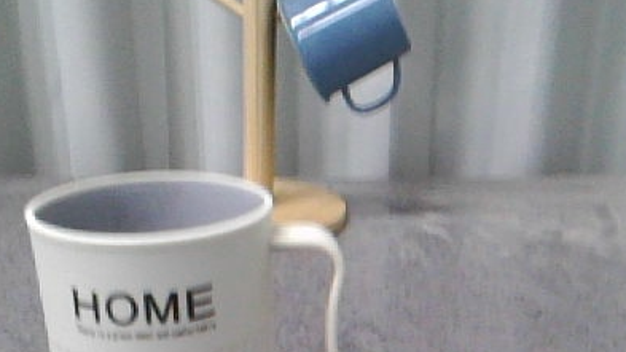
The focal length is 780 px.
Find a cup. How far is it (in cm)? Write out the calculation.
Position in the image: (341, 21)
Opposite edges: (303, 65), (399, 19)
Apparent size = √((399 − 303)² + (65 − 19)²) = 106 px
Real size ≈ 6.7 cm
Distance from the camera = focal length × real size / apparent size = 780 × 6.7 / 106 = 49.3 cm
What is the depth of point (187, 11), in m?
0.670
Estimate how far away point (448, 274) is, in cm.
47.6
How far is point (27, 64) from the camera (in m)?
0.700
